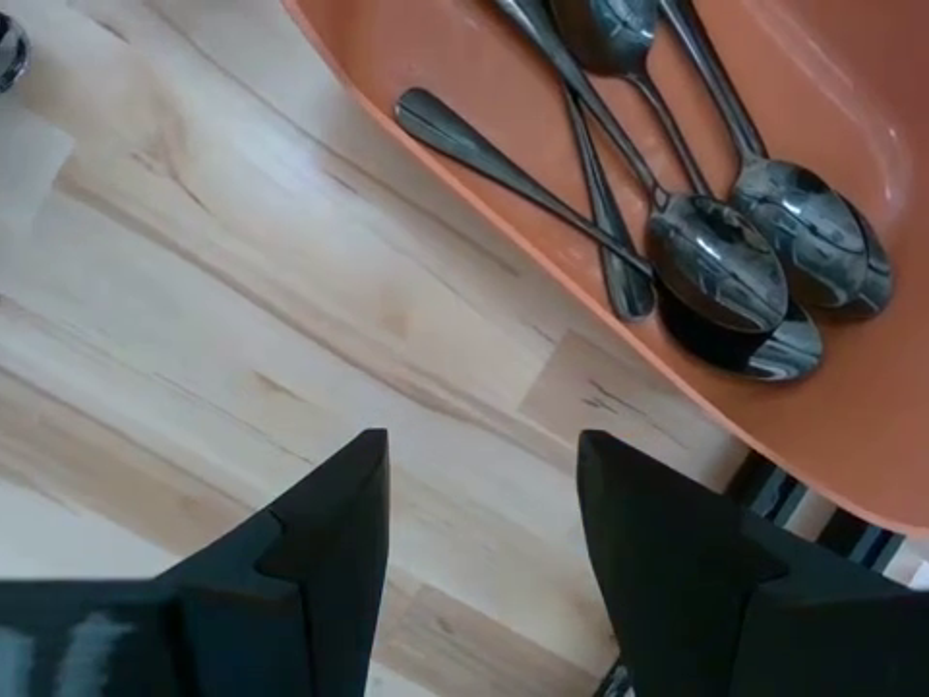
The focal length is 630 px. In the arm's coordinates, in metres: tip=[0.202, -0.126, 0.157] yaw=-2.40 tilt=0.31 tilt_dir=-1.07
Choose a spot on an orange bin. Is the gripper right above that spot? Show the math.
Orange bin: pixel (883, 405)
Going straight down, the gripper lands at: (423, 371)
Offset right in the image ≈ 0.167 m
Offset up in the image ≈ -0.008 m
Image right, in the arm's axes = (cos(yaw), sin(yaw)) = (cos(-2.40), sin(-2.40)) = (-0.737, -0.675)
Image up, in the arm's axes = (-sin(yaw), cos(yaw)) = (0.675, -0.737)
Move = offset right * image right + offset up * image up = 0.167 * (-0.737, -0.675) + (-0.008) * (0.675, -0.737) = (-0.128, -0.107) m
Target = tip + move = (0.202, -0.126) + (-0.128, -0.107) = (0.074, -0.233) m
Length of the move = sqrt((-0.128)^2 + (-0.107)^2) = 0.167 m
Lined up (within 0.02 m)? 0.167 >= 0.02, so no
